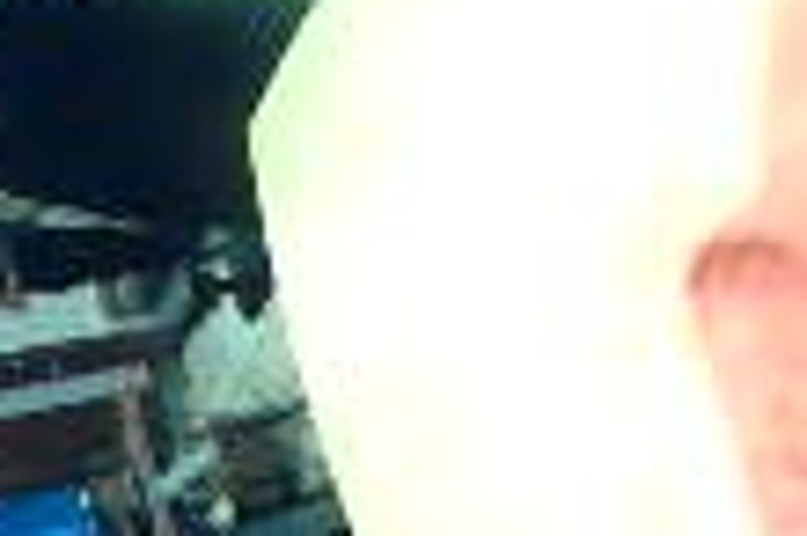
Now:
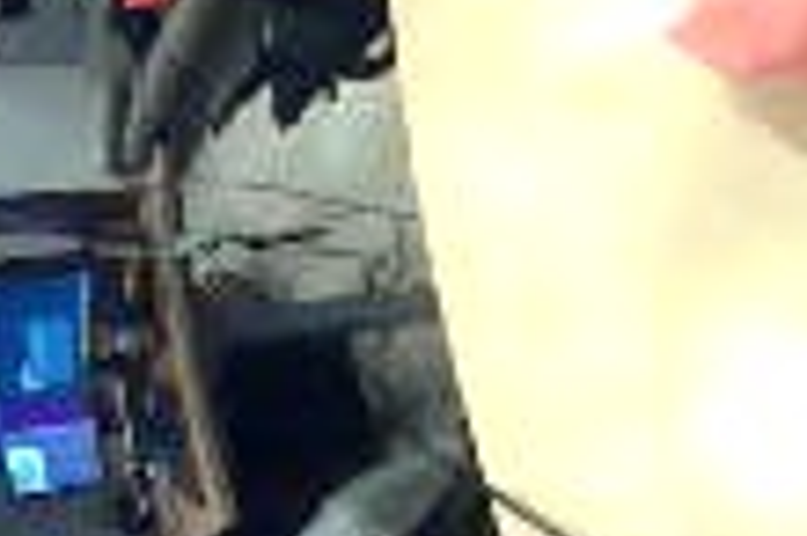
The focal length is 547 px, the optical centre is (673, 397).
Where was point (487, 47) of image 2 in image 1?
[390, 423]
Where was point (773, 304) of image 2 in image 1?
out of view
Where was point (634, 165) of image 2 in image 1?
out of view
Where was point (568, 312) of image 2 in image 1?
out of view
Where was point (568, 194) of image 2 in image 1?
out of view
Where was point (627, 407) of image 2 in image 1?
out of view
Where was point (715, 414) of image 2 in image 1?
out of view
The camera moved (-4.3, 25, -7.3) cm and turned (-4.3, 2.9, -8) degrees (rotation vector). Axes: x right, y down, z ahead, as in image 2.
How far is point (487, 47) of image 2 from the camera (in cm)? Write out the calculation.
Same point in image 1: (390, 423)
Lens distortion: too large to triangulate
Depth by eye ≈ 38.4 cm
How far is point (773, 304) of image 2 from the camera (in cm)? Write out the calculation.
Same point in image 1: out of view, so can't triangulate
Depth by eye ≈ 31.4 cm
